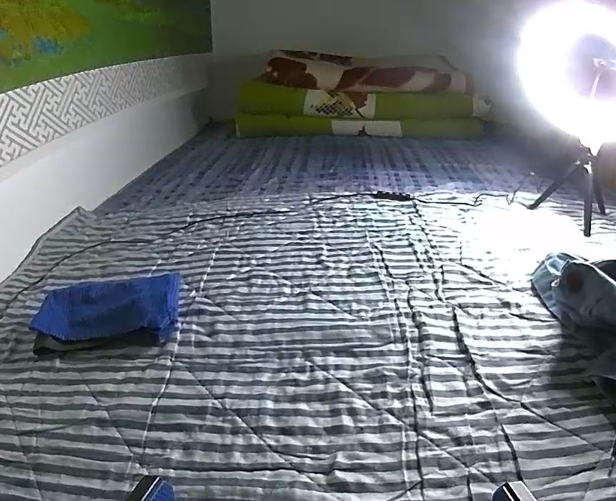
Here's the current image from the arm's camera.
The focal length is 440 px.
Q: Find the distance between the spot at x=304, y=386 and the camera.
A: 443 mm.
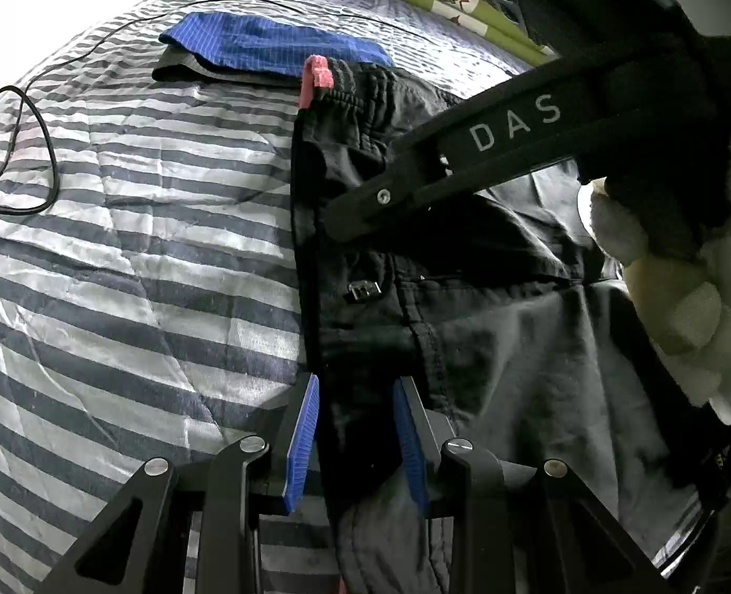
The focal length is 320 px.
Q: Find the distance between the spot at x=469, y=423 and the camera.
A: 136 mm.
